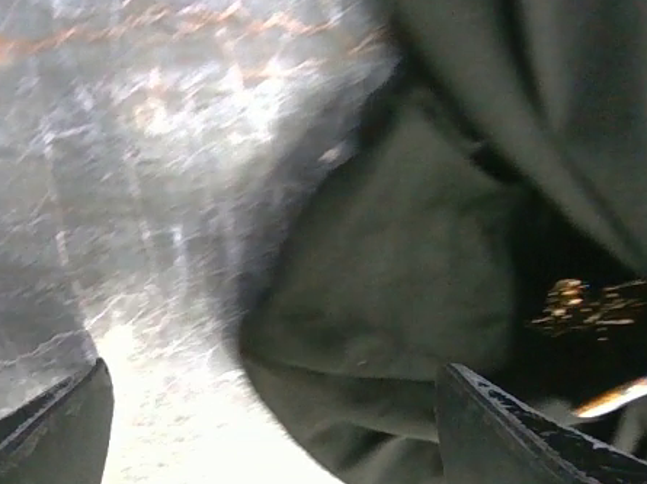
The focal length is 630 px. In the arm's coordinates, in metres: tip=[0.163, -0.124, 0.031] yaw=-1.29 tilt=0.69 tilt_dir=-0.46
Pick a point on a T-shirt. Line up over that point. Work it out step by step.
T-shirt: pixel (599, 212)
Where the gripper would land: (233, 344)
Offset right in the image ~ 0.078 m
Offset up in the image ~ 0.037 m
Image right, in the arm's axes = (cos(yaw), sin(yaw)) = (cos(-1.29), sin(-1.29)) = (0.277, -0.961)
Image up, in the arm's axes = (-sin(yaw), cos(yaw)) = (0.961, 0.277)
Move = offset right * image right + offset up * image up = 0.078 * (0.277, -0.961) + 0.037 * (0.961, 0.277) = (0.057, -0.065) m
New position = tip + move = (0.163, -0.124) + (0.057, -0.065) = (0.220, -0.189) m
Length of the move = sqrt(0.057**2 + (-0.065)**2) = 0.086 m
Lined up to begin with (within 0.02 m)? 0.086 >= 0.02, so no
